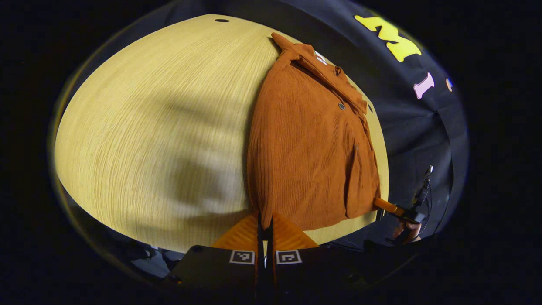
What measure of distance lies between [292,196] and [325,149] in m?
0.10

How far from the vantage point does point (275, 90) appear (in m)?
0.18

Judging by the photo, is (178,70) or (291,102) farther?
(291,102)

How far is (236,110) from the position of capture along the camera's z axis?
14.3 centimetres

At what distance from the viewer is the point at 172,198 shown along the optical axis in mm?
88

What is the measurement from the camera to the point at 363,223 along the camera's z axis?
285 mm

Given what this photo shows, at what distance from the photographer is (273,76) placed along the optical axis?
0.18 meters

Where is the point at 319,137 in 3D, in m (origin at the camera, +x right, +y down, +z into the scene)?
(0.075, -0.027, 0.207)

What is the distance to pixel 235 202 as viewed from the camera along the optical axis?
0.12 m

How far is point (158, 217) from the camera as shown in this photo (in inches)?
2.93

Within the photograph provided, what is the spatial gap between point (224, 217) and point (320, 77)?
0.35 m

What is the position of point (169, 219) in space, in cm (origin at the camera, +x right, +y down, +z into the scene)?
(-8.4, 6.3, 8.0)

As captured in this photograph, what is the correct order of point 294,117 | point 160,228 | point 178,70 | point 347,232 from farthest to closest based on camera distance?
point 347,232
point 294,117
point 178,70
point 160,228

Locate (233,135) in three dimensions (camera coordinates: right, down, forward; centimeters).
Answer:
(-3.8, -2.0, 13.5)

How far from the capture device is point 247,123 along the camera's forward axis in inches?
5.83

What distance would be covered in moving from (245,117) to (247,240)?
0.442 ft

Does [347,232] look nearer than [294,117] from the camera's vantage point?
No

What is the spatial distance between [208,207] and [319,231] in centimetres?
18.1

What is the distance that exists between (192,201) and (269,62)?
0.891 feet

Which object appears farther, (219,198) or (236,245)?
(219,198)

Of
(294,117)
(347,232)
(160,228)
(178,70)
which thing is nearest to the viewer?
(160,228)

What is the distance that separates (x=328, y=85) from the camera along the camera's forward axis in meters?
0.28

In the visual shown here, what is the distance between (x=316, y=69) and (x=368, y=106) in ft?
1.96
